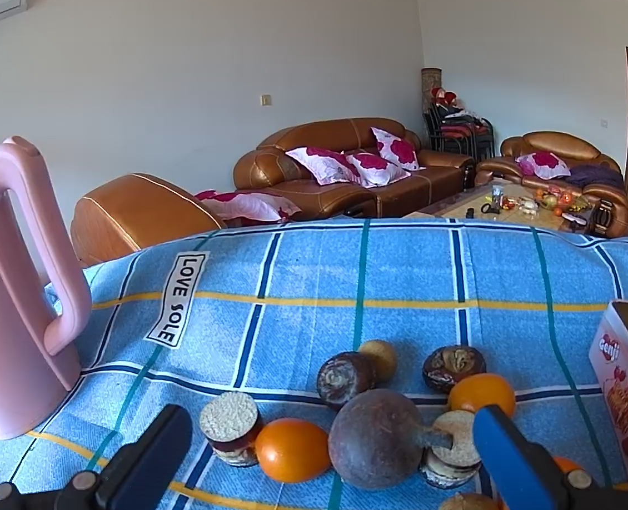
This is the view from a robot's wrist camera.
<question>What's the spatial distance between the stem located at (437, 438) and the orange located at (292, 449)? Use a full sentence.</question>
<answer>The 3D distance between the stem located at (437, 438) and the orange located at (292, 449) comes to 0.068 meters.</answer>
<question>Check whether the distance from the camera to the stem located at (437, 438) is below 0.2 meters.</question>
<answer>Yes</answer>
<question>Say how far the point at (141, 78) is from the point at (262, 310). Use a full sentence.</question>
<answer>The point at (262, 310) lies at a distance from the point at (141, 78) of about 2.236 meters.</answer>
<question>How far is the point at (425, 173) away from the point at (559, 440)? Use a full sentence.</question>
<answer>The actual distance between the point at (425, 173) and the point at (559, 440) is close to 2.825 meters.</answer>
